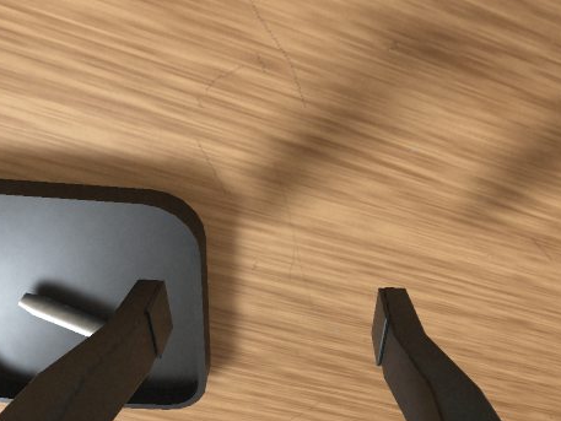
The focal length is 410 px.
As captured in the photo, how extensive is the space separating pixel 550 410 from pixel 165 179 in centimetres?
24.5

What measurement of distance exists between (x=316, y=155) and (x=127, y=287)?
4.03 inches

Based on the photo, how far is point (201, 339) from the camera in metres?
0.185

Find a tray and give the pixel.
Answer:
(59, 264)

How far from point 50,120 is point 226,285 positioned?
0.093 m

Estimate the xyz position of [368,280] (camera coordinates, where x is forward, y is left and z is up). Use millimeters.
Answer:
(183, -40, -32)

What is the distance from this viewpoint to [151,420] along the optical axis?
0.233 metres

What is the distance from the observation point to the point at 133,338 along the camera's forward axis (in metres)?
0.126

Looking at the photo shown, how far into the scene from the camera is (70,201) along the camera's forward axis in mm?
154

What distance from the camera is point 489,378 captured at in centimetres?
21.2

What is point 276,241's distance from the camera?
17.5 centimetres

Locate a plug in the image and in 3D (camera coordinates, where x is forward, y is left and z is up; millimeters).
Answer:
(60, 314), at (183, 96, -46)

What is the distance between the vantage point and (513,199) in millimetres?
163

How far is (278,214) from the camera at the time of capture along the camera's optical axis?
0.169 metres

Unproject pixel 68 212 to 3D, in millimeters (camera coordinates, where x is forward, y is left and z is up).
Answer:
(168, 84, -1)
